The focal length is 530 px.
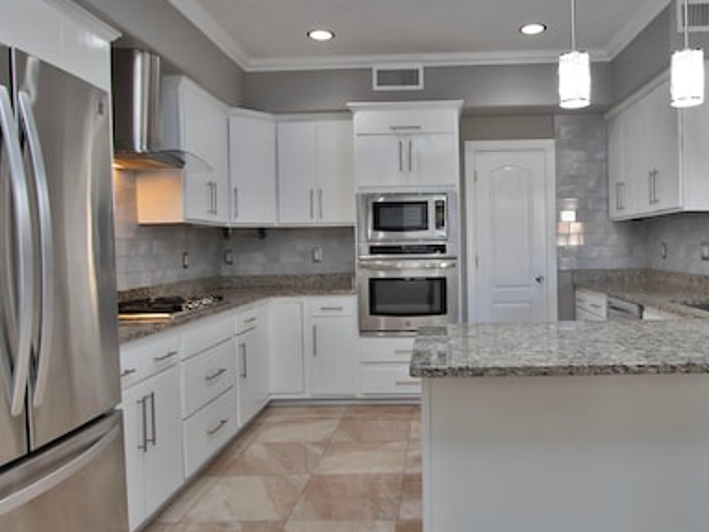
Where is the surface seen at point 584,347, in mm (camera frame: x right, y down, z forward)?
(670, 237, 1465)

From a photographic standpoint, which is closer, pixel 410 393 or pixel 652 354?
pixel 652 354

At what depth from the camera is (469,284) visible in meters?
4.32

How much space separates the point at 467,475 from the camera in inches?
62.2

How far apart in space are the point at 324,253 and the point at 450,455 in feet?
9.76

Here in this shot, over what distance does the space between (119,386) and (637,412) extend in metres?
1.64

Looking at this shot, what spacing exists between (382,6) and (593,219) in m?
2.35

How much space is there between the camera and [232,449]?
3.30 m

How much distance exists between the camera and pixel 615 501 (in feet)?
4.95

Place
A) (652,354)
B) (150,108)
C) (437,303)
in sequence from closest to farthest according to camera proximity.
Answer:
(652,354), (150,108), (437,303)

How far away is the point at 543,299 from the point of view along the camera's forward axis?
420cm

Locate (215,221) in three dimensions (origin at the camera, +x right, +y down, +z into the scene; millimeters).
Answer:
(-897, -299, 3678)

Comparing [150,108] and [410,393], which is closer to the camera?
[150,108]

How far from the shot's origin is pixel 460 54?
378 cm

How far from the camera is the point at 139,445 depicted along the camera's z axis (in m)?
2.33

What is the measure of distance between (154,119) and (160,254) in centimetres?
96

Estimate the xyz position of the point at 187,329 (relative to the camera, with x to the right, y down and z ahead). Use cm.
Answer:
(-80, 31, 276)

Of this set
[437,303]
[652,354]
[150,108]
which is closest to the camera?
[652,354]

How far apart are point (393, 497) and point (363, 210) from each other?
6.67 feet

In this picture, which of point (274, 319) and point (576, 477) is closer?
point (576, 477)

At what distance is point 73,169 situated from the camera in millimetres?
1636

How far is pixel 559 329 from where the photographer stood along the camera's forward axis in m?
1.80

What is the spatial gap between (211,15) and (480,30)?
65.9 inches
